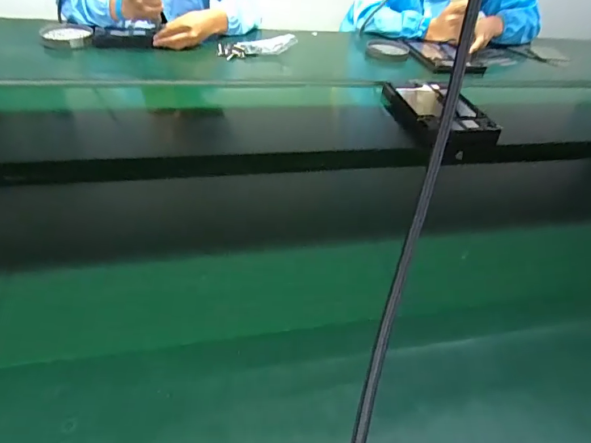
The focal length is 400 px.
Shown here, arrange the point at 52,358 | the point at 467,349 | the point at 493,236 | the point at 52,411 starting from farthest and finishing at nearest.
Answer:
the point at 493,236 > the point at 467,349 > the point at 52,358 > the point at 52,411

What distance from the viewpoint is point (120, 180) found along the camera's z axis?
666mm

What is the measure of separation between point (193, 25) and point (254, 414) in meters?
0.888

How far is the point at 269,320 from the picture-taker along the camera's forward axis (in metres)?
0.427

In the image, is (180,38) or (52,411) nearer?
(52,411)

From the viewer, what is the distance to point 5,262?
0.545 m

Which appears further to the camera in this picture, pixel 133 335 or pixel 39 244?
pixel 39 244

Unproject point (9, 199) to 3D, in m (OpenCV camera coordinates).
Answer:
(-0.397, -0.030, 0.562)

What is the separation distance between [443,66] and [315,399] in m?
0.907

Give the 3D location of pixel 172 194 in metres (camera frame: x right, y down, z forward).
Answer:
(-0.216, -0.047, 0.710)

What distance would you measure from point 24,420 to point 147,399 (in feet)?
0.312

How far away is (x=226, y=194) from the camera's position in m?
0.736

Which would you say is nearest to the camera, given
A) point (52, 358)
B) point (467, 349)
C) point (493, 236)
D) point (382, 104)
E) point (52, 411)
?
point (52, 411)

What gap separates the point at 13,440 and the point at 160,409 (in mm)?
111

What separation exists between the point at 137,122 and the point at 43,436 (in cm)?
88.8

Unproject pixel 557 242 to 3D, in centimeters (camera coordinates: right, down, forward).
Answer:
(33.4, 2.6, 51.5)

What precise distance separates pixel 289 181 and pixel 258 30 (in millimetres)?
632

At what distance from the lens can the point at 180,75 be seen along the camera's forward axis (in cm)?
100.3

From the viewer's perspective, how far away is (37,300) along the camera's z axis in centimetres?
43.3

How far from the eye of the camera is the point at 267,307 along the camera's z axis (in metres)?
0.440

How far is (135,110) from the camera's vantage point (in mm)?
1054

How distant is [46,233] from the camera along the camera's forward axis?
592 mm

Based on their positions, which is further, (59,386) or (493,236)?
(493,236)
